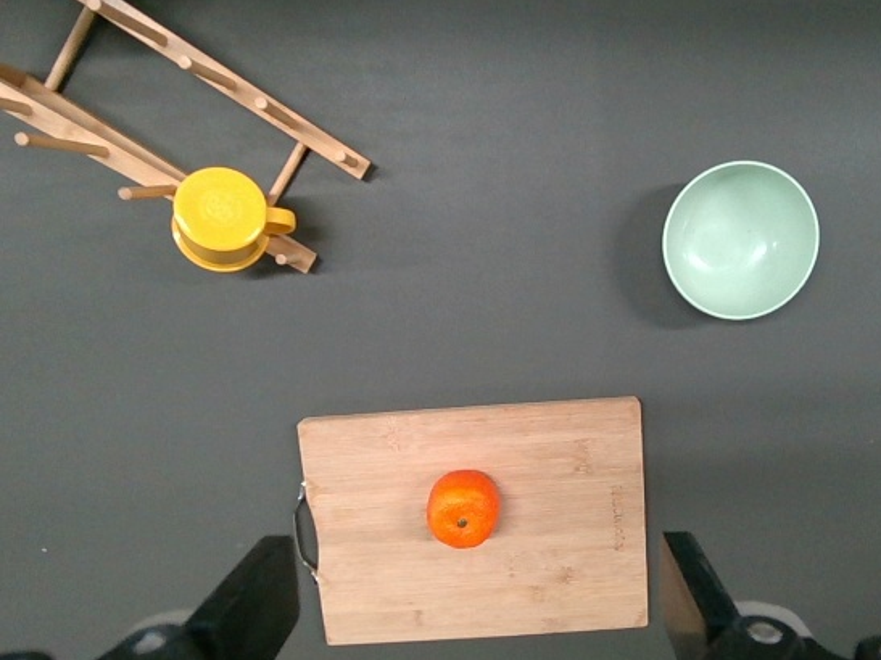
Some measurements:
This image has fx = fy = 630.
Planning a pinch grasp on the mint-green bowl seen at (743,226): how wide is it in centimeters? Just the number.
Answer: 13.4
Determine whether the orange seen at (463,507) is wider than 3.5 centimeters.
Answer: Yep.
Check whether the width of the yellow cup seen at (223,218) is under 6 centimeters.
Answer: Nope.
